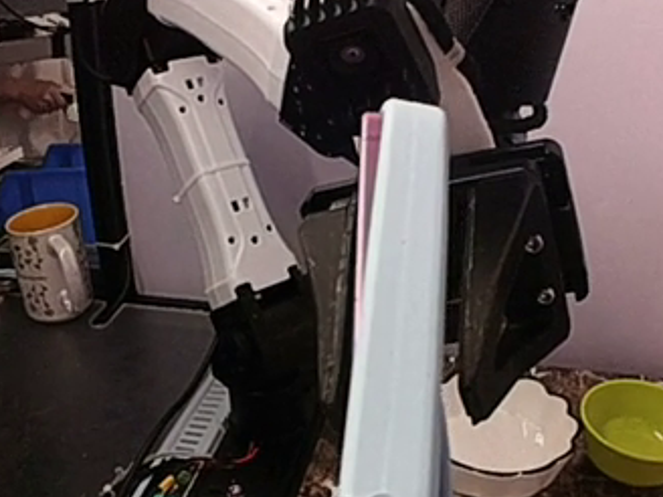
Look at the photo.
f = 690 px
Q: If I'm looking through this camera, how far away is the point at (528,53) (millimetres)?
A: 275
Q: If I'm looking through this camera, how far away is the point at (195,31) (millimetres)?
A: 450
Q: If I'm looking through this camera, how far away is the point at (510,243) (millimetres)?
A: 204
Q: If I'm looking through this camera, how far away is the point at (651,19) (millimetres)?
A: 588
